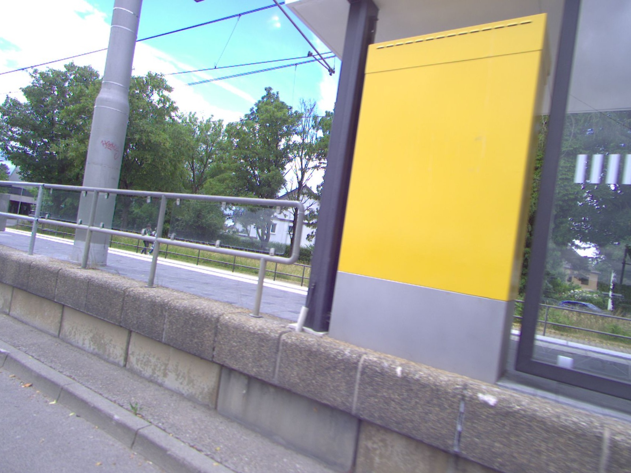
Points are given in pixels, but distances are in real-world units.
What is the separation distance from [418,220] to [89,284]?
325 cm

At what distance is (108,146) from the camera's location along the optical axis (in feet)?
15.8

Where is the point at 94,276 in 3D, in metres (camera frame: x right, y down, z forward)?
(-2.30, 0.40, 4.15)

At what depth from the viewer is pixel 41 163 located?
108 ft

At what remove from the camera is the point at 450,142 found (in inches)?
91.9

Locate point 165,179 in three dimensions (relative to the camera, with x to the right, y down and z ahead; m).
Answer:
(-11.53, -4.18, 30.61)

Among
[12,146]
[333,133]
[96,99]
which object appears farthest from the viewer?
[12,146]

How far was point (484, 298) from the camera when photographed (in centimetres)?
214

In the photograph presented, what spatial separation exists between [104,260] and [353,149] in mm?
3596

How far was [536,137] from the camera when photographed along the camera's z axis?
2.08 meters

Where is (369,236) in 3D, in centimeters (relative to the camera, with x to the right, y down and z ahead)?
(36, 0, 259)

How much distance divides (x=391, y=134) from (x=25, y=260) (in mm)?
4570

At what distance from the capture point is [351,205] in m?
2.67

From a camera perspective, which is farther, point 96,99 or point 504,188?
point 96,99

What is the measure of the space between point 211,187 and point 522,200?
29.9 m

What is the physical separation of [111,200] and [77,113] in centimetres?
3005

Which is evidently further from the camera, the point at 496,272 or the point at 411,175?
the point at 411,175

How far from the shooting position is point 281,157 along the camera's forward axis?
2959cm

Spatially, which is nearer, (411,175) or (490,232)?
(490,232)

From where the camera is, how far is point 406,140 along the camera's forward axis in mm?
2499

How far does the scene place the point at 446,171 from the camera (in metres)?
2.34

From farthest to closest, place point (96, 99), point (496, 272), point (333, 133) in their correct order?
point (96, 99) → point (333, 133) → point (496, 272)

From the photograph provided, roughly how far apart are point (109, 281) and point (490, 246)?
3.52 m
